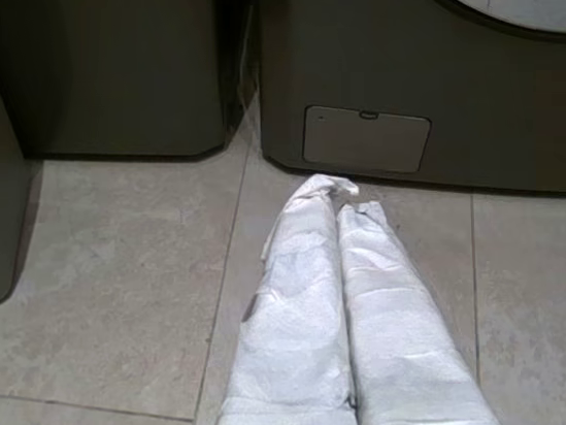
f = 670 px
**Report the depth value at the spot at 56,367.**
83 cm.

**What's the length of the vector from the spot at 411,141 to the spot at 198,195?**
31 cm.

**Tell me how far into the scene the spot at 155,106 sits, measured from the camera.**
93 cm.

**How far away from the viewer does the spot at 198,195 sit?**
99 cm.

